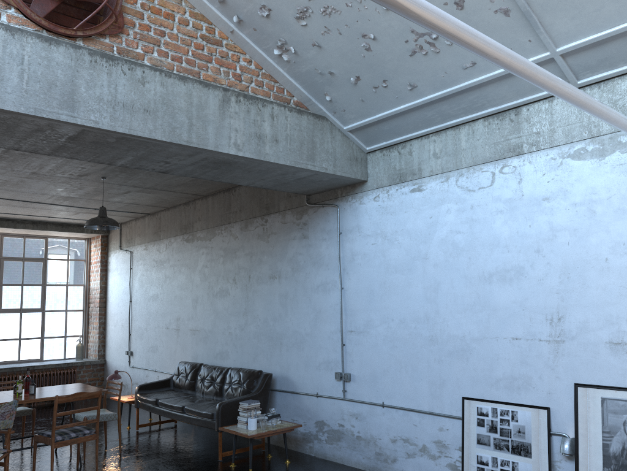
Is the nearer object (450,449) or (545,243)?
(545,243)

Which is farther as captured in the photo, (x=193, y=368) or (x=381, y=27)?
(x=193, y=368)

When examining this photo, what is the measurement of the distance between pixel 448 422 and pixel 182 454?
3.73 meters

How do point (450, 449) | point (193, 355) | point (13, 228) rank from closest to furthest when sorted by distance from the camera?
point (450, 449) → point (193, 355) → point (13, 228)

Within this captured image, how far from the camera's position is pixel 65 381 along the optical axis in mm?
11673

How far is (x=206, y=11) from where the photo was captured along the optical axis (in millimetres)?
5377

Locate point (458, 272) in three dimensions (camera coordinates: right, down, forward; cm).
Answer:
(149, 38, 560)

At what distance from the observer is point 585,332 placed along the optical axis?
4627 mm

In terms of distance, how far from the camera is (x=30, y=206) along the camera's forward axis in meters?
10.2

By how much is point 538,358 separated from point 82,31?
488 centimetres

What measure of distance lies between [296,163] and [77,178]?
157 inches

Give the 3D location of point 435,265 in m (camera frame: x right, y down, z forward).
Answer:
(1.30, 0.33, 5.82)

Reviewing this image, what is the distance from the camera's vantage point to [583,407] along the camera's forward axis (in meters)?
4.55

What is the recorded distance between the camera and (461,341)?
5.52 metres

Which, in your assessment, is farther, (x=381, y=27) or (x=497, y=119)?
(x=497, y=119)

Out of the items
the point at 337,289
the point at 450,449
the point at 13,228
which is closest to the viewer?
the point at 450,449

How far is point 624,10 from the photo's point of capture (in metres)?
4.05

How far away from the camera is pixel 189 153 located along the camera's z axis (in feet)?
17.4

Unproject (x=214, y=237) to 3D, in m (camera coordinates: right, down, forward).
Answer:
(-1.68, 0.04, 9.24)

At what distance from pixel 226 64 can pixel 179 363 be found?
5556 mm

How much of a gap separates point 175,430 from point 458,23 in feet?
26.6

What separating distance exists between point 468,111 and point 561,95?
2.51 meters

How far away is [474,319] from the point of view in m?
5.43
